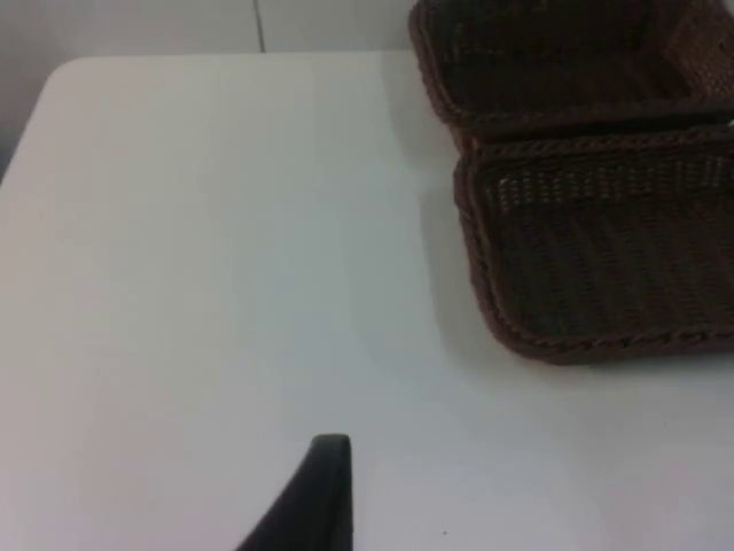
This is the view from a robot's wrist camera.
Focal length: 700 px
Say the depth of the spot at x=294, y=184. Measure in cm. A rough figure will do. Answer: Around 61 centimetres.
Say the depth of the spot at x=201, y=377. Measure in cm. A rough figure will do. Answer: Around 49 centimetres.
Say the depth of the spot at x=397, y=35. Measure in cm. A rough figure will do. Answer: Around 72 centimetres.
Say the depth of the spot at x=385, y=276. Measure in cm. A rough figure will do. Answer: Around 55 centimetres.
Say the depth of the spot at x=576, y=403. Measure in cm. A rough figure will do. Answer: Around 47 centimetres.
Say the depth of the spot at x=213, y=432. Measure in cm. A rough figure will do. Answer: Around 46 centimetres.
